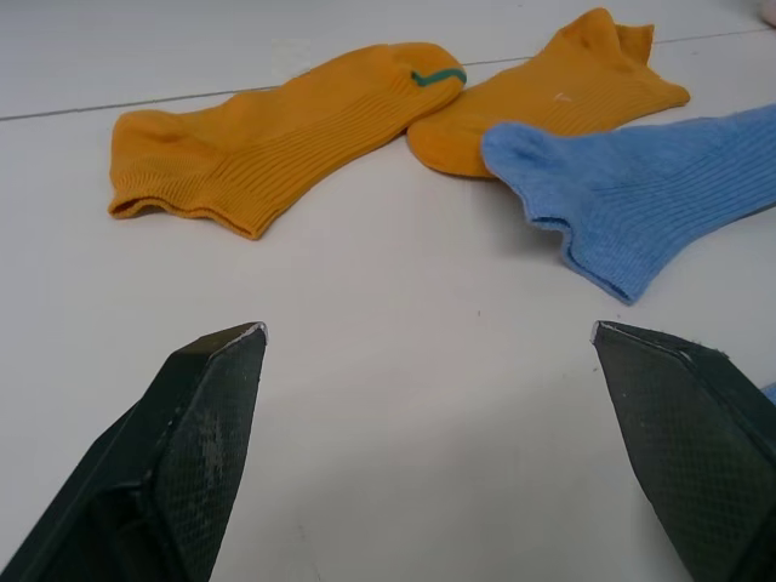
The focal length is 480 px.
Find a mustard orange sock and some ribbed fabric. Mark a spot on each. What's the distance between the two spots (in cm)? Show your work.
Mustard orange sock: at (233, 163), depth ≈ 21.8 cm
Ribbed fabric: at (591, 81), depth ≈ 29.7 cm
Gap in the image plane ≈ 21.0 cm
Depth gap = 29.7 - 21.8 = 7.9 cm
Distance = sqrt(gap in the image plane^2 + depth gap^2) = sqrt(21.0^2 + 7.9^2) = 22.4 cm
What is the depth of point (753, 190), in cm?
23.6
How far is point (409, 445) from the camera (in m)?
0.15
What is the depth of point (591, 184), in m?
0.22
